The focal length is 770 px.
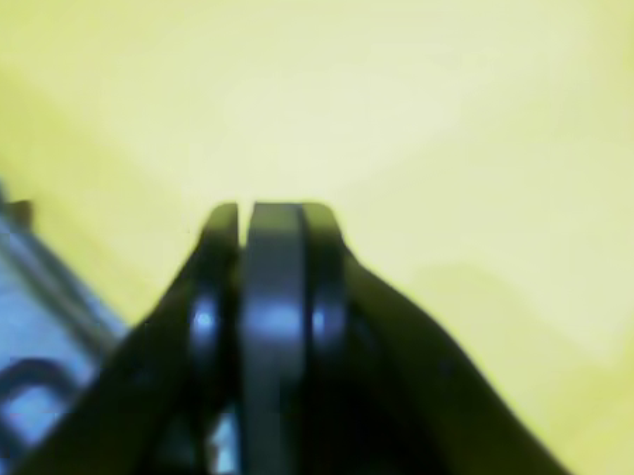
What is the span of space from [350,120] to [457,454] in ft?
0.457

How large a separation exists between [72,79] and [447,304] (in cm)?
11.8

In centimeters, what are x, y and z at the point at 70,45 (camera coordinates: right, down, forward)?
(-6.8, -5.3, 21.4)

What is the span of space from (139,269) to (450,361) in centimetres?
12.8

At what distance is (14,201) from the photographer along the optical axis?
206 mm

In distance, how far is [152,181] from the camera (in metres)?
0.204

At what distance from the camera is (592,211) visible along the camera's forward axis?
189 mm

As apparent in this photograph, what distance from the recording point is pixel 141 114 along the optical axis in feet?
0.682

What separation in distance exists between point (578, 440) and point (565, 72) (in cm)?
9.0

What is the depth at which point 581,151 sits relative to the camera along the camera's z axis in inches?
7.59

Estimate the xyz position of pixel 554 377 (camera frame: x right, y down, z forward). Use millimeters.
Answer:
(55, 33, 182)

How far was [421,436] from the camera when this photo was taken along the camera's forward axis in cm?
7.5

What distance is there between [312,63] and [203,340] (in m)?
0.129

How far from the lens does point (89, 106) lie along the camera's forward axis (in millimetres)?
210

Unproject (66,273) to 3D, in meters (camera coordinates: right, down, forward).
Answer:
(-0.065, 0.010, 0.198)

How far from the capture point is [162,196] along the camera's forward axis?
7.97 inches

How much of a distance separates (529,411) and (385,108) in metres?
0.083

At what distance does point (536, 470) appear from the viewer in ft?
0.230
